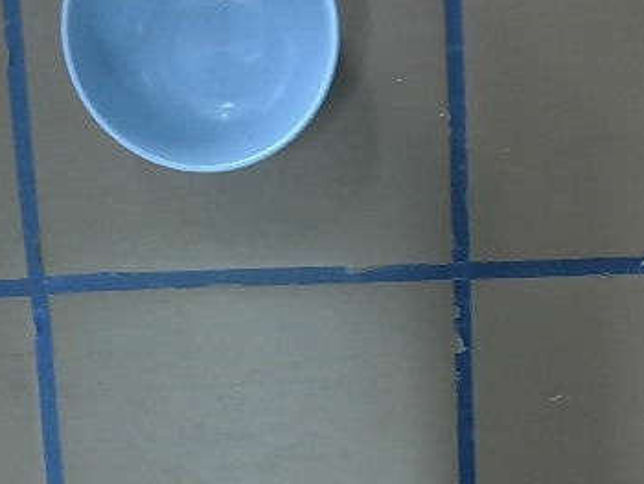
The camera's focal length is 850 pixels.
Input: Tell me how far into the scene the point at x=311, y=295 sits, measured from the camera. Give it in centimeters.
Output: Seen from the camera, the point at x=311, y=295 lies at a depth of 48.3 centimeters.
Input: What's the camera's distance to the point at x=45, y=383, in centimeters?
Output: Seen from the camera, the point at x=45, y=383 lies at a depth of 49.6 centimeters.
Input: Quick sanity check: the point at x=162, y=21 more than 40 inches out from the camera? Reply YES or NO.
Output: NO
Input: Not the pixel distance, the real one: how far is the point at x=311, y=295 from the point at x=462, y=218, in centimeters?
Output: The point at x=311, y=295 and the point at x=462, y=218 are 9.5 centimeters apart.
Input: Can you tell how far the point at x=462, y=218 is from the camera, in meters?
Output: The camera sees the point at x=462, y=218 at a depth of 0.475 meters.
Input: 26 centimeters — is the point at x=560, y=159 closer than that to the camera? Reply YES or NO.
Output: NO
